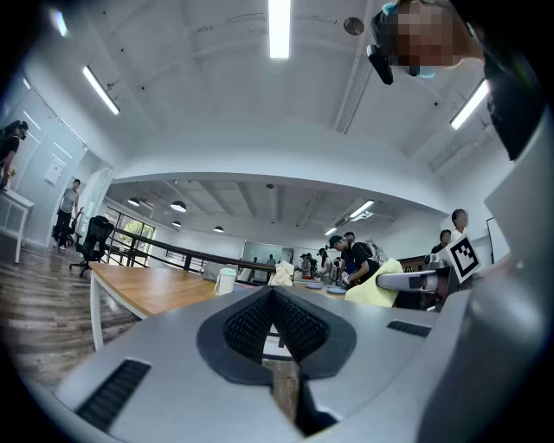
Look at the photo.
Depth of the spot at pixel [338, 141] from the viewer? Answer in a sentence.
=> Relative to the camera, the spot at pixel [338, 141] sits at a depth of 77.5in.
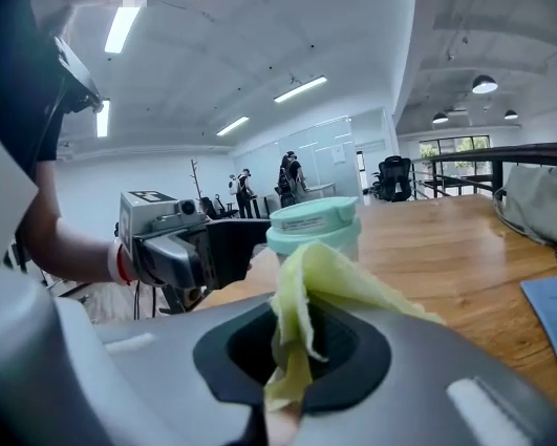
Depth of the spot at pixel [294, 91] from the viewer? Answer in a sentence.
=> Relative to the camera, the spot at pixel [294, 91] sits at a depth of 104.8in.
